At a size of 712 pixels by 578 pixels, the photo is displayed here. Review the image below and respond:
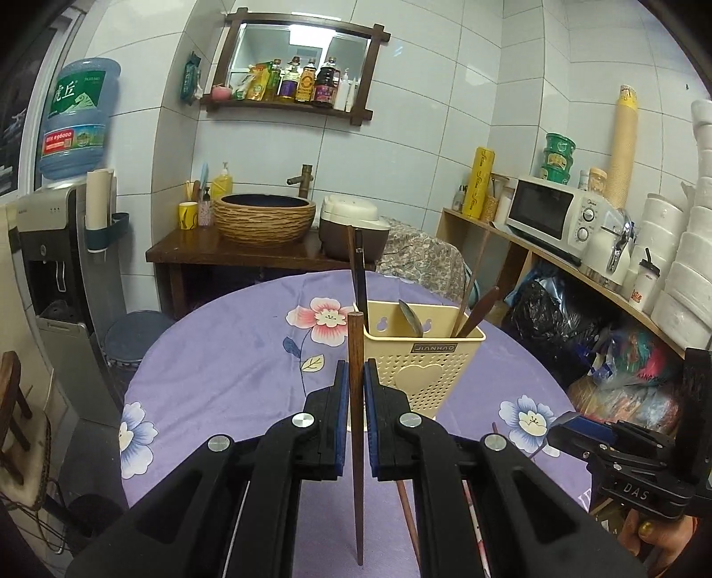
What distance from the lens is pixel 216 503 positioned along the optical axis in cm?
4.2

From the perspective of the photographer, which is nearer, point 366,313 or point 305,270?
point 366,313

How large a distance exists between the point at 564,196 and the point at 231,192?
136.8 centimetres

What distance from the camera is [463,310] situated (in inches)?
12.66

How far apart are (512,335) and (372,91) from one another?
3.925ft

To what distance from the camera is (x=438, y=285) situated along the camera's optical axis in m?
0.998

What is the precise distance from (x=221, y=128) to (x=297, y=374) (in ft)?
3.751

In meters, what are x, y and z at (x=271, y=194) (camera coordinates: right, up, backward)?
(-0.364, 0.440, -1.065)

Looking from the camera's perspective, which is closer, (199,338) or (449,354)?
(449,354)

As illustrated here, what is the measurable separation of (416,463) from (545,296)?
90.1 centimetres

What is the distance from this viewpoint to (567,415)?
0.517 ft

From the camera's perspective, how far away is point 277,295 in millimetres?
579

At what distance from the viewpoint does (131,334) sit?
67.6 cm

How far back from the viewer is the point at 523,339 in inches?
30.42

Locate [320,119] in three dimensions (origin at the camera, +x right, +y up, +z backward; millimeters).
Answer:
(-164, 802, -1026)

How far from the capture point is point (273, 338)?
1.474 ft

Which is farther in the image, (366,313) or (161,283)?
(161,283)

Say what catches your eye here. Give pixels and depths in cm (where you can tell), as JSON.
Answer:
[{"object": "cream perforated utensil holder", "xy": [423, 360], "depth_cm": 27.2}, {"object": "microwave", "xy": [552, 213], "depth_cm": 80.0}, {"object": "brown wooden chopstick", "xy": [356, 449]}, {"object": "purple flowered tablecloth", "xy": [222, 355], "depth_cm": 38.3}]
